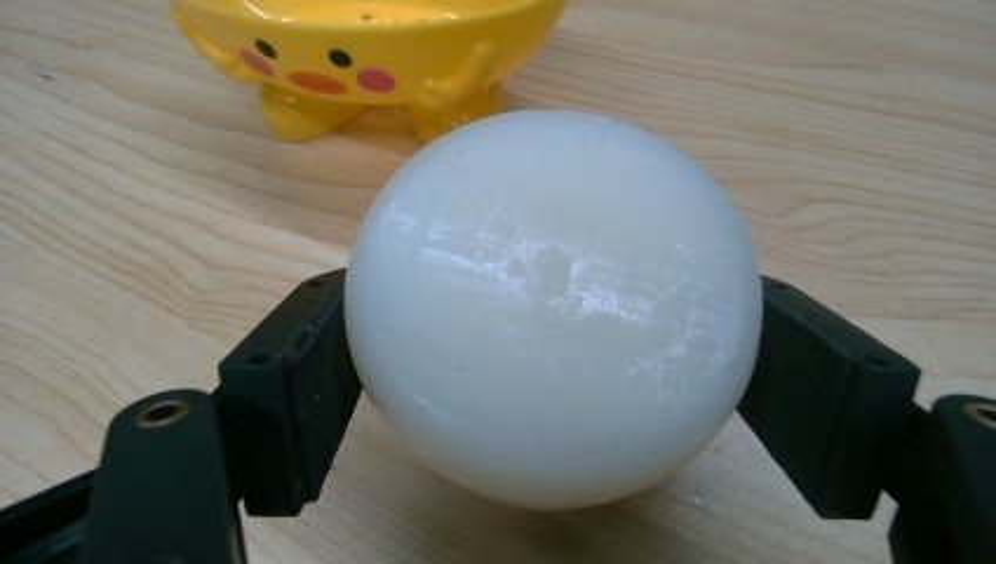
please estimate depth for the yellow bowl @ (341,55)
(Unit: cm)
12.7 cm.
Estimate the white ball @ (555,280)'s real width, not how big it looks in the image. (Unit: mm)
60 mm.
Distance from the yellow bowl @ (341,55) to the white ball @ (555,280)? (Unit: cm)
9.3 cm.
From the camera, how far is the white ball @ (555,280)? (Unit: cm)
7.0 cm.
